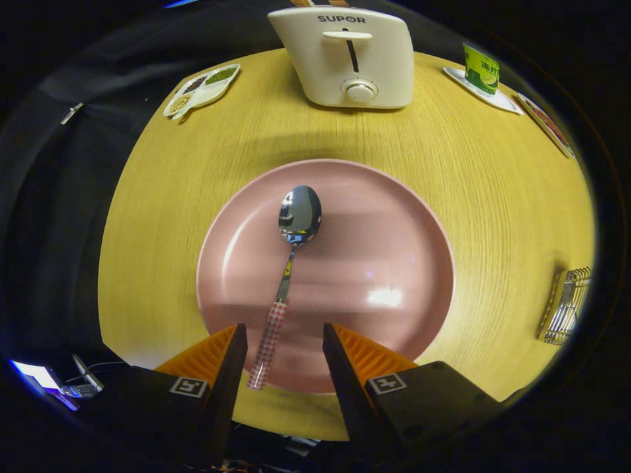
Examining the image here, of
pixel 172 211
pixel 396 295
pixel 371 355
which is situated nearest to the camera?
pixel 371 355

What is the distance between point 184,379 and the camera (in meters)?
0.06

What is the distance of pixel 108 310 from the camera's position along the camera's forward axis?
9.06 inches

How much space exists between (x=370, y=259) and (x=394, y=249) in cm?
2.2

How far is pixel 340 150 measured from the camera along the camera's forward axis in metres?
0.20

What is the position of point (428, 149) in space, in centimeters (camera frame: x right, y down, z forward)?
(11.9, -10.2, 18.3)

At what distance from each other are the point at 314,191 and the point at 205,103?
0.30 metres

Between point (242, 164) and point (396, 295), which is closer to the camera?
point (396, 295)

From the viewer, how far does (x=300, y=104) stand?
0.23m

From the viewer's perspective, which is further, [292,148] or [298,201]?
[292,148]

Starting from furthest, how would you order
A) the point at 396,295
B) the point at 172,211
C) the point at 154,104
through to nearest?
the point at 154,104 > the point at 172,211 > the point at 396,295

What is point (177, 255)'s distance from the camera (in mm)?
215

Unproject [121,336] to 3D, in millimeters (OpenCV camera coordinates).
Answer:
(-324, 196, 213)

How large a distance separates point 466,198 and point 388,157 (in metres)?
0.09

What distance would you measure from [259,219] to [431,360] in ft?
0.72

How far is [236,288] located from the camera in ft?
0.59

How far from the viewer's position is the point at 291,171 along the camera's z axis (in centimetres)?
17.5

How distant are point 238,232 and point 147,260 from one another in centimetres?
16.5

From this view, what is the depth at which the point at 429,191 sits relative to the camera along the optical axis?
0.573 feet

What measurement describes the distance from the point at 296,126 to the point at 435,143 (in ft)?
0.51

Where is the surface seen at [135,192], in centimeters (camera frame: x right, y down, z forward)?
(-30.0, -9.3, 26.5)

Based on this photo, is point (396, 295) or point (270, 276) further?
point (270, 276)

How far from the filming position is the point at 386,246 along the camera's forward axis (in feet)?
0.54
